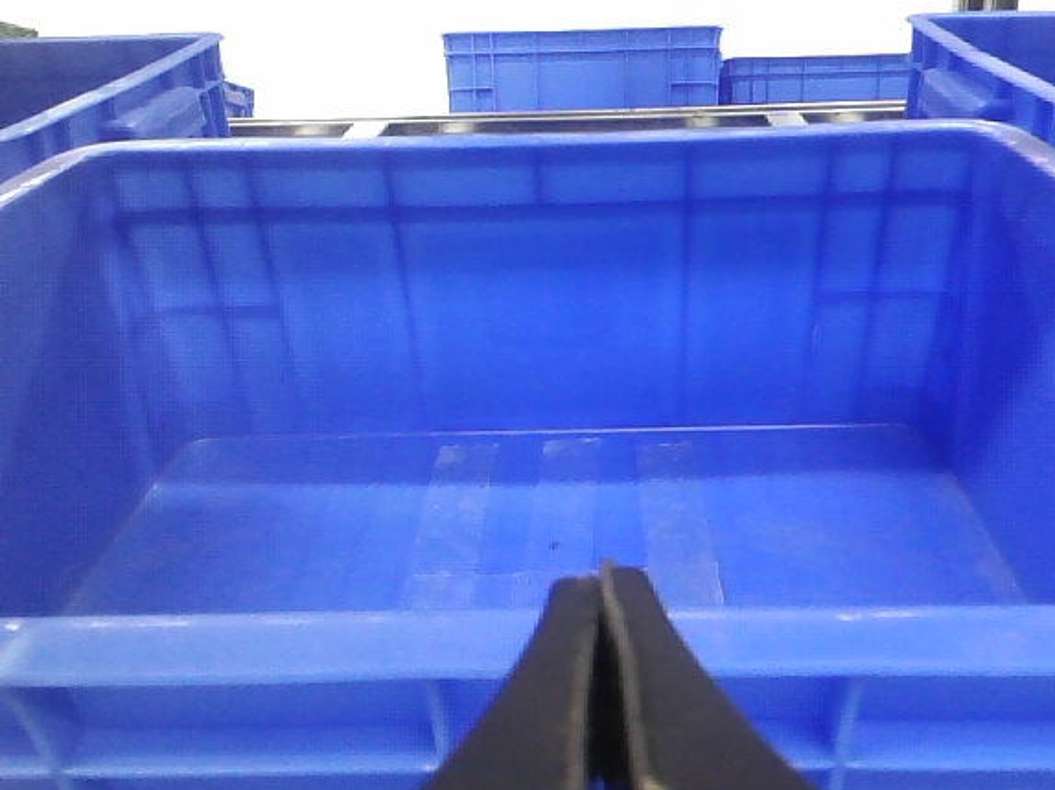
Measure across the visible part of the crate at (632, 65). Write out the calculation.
Physical span ≈ 35.9 cm
Opposite edges: (449, 73), (719, 65)
Span in pixels = sqrt((719 - 449)^2 + (73 - 65)^2) = 270 px
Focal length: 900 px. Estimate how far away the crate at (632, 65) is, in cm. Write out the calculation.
Distance = focal length * physical span / span in pixels = 900 * 35.9 / 270 = 119.7 cm
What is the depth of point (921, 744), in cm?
15.5
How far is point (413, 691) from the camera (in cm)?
14.9
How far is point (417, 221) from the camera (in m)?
0.416
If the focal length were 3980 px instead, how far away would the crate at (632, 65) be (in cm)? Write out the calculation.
Distance = focal length * physical span / span in pixels = 3980 * 35.9 / 270 = 529.2 cm
